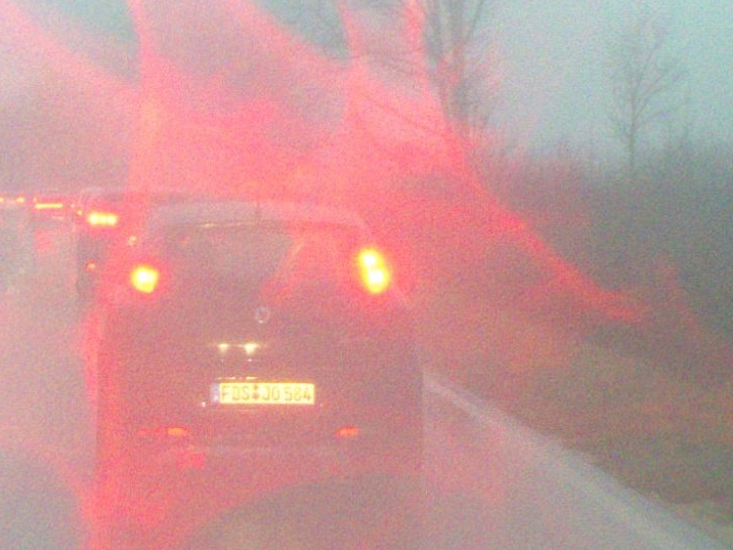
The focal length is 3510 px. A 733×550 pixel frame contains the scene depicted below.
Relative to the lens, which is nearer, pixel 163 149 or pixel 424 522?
pixel 424 522

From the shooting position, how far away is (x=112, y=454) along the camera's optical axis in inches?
655

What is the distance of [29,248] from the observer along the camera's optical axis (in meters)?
43.4

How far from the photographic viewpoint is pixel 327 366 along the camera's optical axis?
1678cm

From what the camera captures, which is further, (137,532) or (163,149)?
(163,149)

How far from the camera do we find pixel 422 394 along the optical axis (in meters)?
16.8

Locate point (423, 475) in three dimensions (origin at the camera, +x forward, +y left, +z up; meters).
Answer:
(16.68, -0.27, -0.95)

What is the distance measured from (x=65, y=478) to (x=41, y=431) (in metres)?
0.25

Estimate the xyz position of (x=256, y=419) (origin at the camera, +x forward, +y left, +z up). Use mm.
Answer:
(16764, 525, -683)

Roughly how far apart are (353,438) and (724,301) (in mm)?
27358

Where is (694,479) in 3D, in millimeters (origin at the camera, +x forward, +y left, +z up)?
(18076, -1680, -1044)

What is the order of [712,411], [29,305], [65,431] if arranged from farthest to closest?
[29,305]
[712,411]
[65,431]

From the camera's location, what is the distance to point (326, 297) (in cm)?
1680

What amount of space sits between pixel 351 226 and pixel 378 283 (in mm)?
305

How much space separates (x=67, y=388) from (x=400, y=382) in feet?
5.24

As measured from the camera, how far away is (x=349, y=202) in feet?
55.5

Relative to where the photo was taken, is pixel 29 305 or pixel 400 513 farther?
pixel 29 305

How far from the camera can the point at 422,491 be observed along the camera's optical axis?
16.8 metres

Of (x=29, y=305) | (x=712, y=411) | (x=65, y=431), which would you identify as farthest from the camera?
(x=29, y=305)

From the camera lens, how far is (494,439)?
1674 centimetres

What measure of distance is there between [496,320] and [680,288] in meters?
27.7

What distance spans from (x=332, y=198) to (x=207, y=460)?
1.38m

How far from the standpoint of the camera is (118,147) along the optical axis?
43335mm
